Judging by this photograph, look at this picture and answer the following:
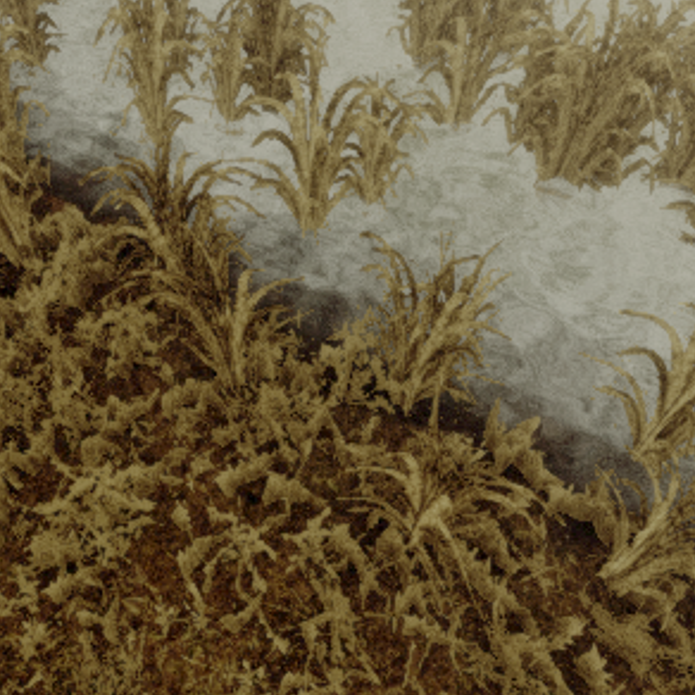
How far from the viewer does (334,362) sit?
16.7ft

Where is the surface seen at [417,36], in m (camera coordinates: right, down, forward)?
(0.65, -2.87, 6.80)

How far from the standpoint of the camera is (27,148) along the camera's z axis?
252 inches

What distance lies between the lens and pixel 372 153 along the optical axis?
5835 mm

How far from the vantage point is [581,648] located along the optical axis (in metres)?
4.91

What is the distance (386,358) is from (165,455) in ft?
5.15

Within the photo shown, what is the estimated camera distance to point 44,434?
16.4ft

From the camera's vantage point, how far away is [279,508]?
5.14 metres

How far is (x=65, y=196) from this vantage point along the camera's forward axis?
6156mm

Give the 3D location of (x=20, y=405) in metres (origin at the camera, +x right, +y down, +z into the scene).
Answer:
(-2.30, 0.40, 5.25)

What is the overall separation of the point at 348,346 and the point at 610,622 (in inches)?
78.5

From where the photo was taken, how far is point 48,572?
489cm

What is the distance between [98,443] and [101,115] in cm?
335

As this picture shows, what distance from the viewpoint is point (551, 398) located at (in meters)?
5.65

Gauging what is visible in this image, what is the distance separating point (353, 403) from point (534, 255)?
2.05m

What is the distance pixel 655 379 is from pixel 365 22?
4469mm

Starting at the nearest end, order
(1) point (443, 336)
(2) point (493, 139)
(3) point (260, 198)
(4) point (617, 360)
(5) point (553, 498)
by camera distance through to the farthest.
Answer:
(1) point (443, 336) → (5) point (553, 498) → (4) point (617, 360) → (3) point (260, 198) → (2) point (493, 139)

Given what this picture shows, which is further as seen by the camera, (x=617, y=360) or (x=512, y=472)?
(x=617, y=360)

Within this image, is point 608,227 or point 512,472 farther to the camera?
point 608,227

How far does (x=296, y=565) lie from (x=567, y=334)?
2.59m

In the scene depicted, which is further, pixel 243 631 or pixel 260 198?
pixel 260 198

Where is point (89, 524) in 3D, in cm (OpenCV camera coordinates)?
(-156, 103, 466)

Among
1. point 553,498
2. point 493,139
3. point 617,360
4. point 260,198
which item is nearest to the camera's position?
point 553,498
